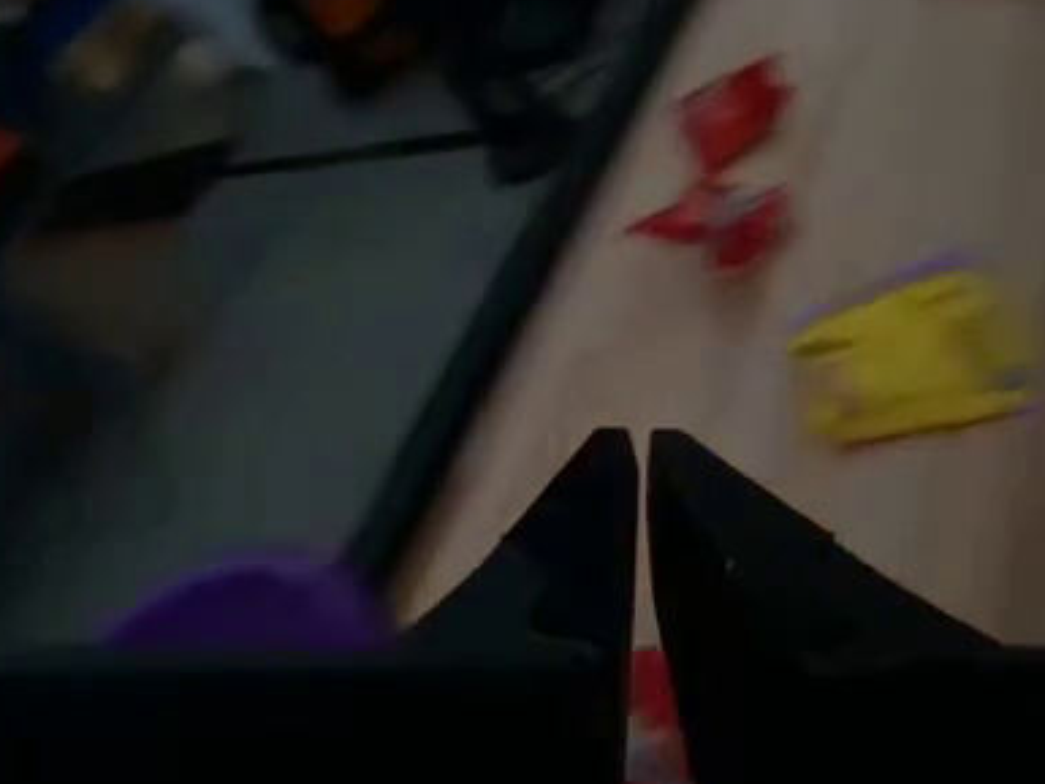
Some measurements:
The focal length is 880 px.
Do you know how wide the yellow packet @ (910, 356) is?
0.078 meters.
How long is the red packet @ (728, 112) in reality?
0.058 meters.
